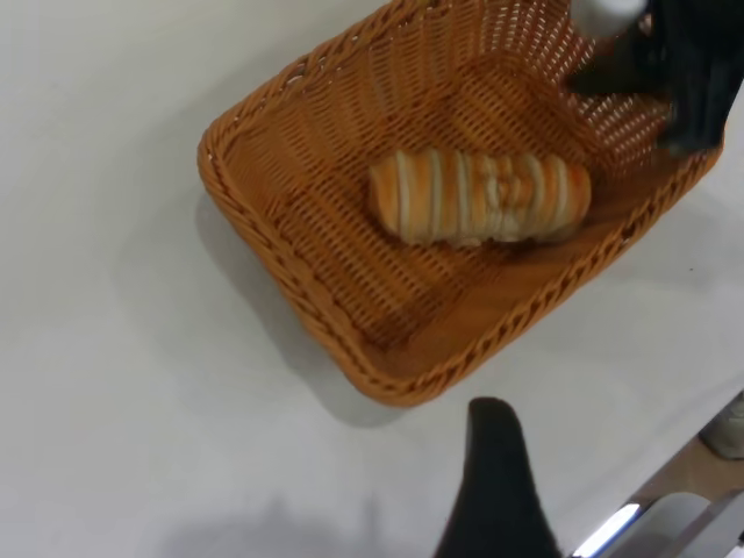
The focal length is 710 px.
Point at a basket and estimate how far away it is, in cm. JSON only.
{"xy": [460, 74], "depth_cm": 52.1}
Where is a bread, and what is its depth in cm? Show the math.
Pixel: (430, 197)
Endpoints: (370, 195), (590, 200)
Span in the image = √((590 - 370)² + (200 - 195)²) = 220 px
Physical span ≈ 14.5 cm
Distance = focal length · physical span / span in the image = 710 · 14.5 / 220 = 46.8 cm
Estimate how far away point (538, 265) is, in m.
0.459
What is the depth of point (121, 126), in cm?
49.0
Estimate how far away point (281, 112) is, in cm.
42.6
